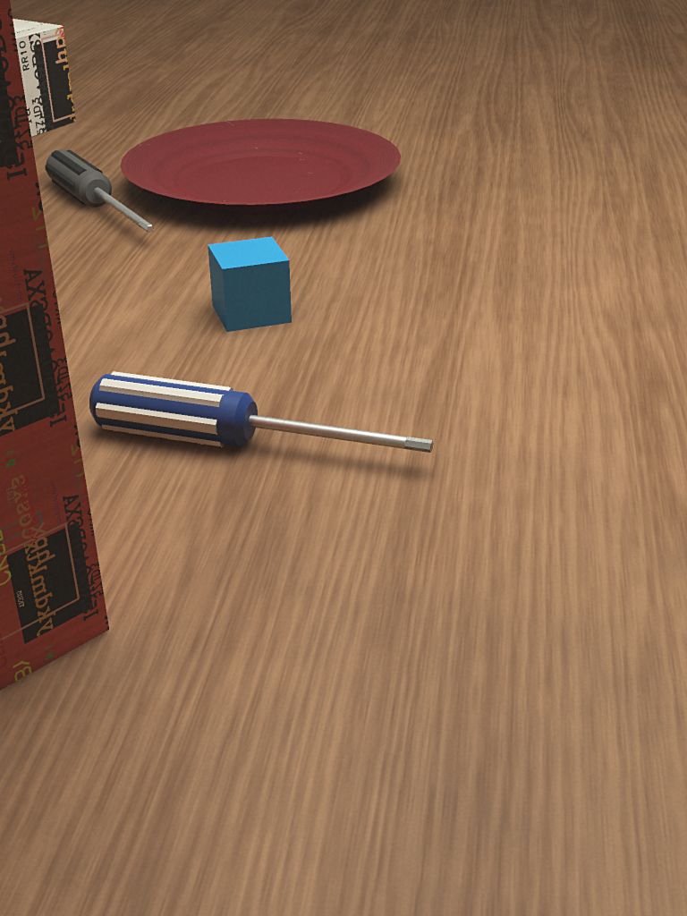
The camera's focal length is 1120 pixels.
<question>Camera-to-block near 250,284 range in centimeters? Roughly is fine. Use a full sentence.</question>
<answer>The block near 250,284 has a depth from the camera of 52 centimetres.</answer>
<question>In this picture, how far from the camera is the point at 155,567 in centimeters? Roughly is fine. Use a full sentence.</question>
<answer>The camera sees the point at 155,567 at a depth of 38 centimetres.</answer>
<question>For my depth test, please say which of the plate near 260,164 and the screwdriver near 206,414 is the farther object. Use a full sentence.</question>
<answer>Measured from the camera, the farther of the plate near 260,164 and the screwdriver near 206,414 is the plate.</answer>
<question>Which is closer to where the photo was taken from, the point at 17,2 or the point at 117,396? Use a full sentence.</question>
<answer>From the camera's viewpoint, the closer of the point at 17,2 and the point at 117,396 is the point at 117,396.</answer>
